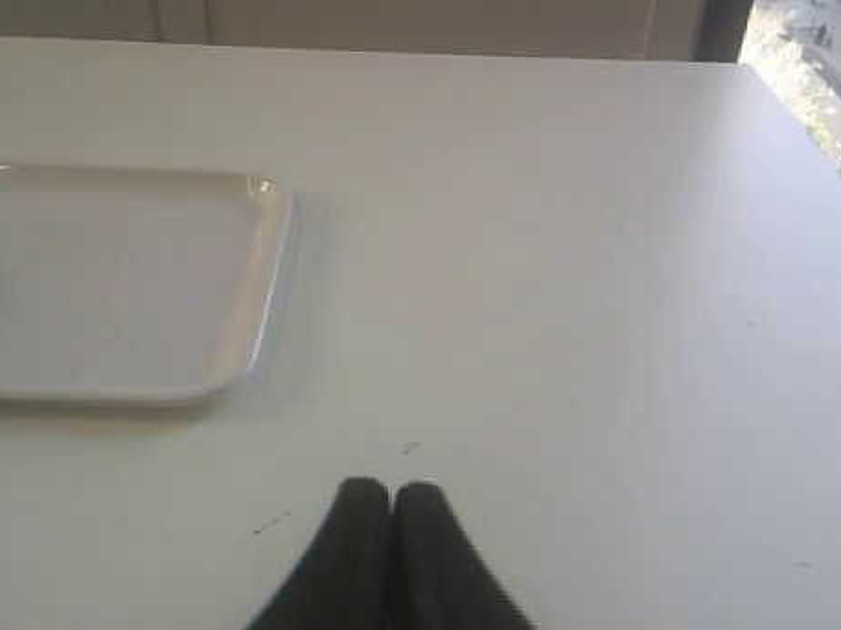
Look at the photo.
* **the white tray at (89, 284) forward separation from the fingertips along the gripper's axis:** 32.3 centimetres.
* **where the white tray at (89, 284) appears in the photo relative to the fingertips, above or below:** Above.
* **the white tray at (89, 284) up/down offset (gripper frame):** Down by 7.7 centimetres.
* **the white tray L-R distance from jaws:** Left by 14.5 centimetres.
